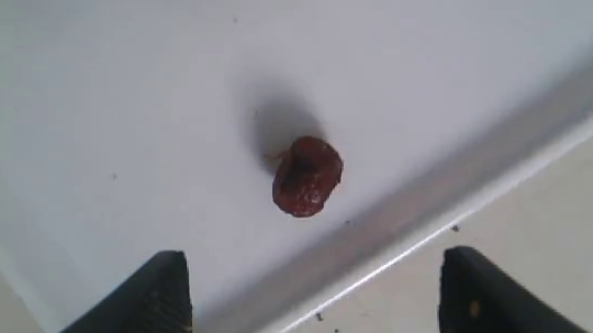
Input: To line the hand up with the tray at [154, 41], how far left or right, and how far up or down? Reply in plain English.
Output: The alignment correction needed for the tray in the end effector's frame is 5.5 centimeters left and 3.9 centimeters up.
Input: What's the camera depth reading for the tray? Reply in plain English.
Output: From the viewpoint of this photo, the tray is 19.1 centimeters away.
